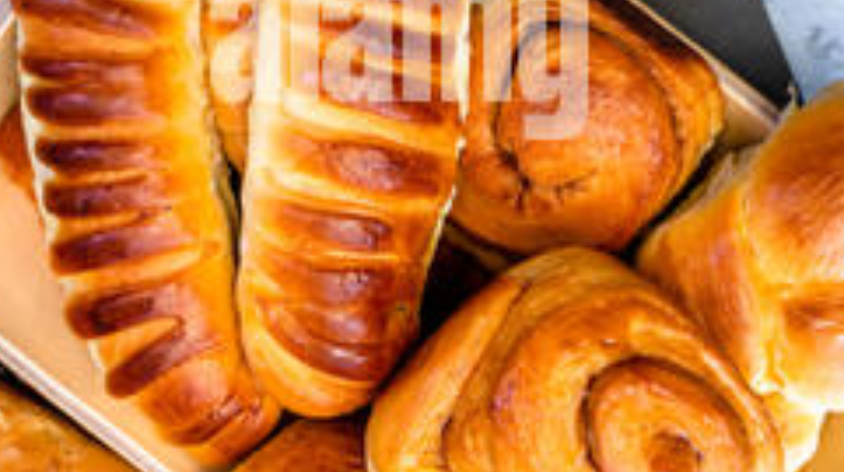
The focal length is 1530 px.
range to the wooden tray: 403 mm.
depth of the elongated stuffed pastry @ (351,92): 365 mm.
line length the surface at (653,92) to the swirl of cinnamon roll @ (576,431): 98 mm.
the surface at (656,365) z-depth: 332 mm.
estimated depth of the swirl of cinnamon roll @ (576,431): 330 mm.
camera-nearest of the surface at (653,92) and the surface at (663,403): The surface at (663,403).
